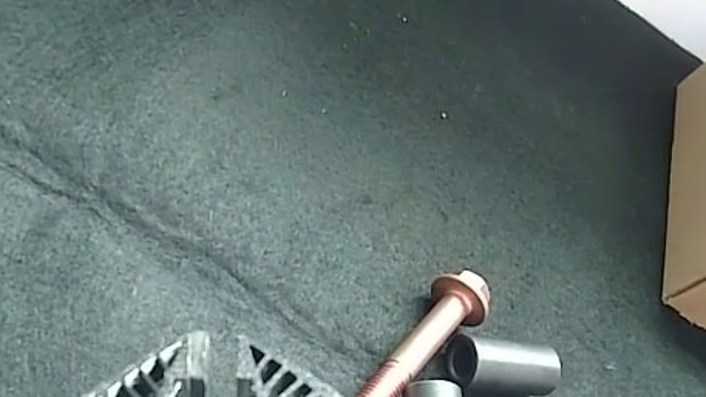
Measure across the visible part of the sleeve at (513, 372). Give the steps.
Physical size ≈ 3.7 cm
Edges: (438, 359), (560, 380)
Size in the image = sqrt((560 - 438)^2 + (380 - 359)^2) = 124 px
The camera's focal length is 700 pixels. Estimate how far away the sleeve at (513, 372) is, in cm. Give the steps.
Distance from the camera = focal length * physical size / size in the image = 700 * 3.7 / 124 = 20.9 cm
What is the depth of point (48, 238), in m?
0.184
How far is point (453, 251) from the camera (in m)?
0.240
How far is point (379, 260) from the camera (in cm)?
22.5
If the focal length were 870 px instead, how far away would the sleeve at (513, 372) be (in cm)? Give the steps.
Distance from the camera = focal length * physical size / size in the image = 870 * 3.7 / 124 = 26.0 cm
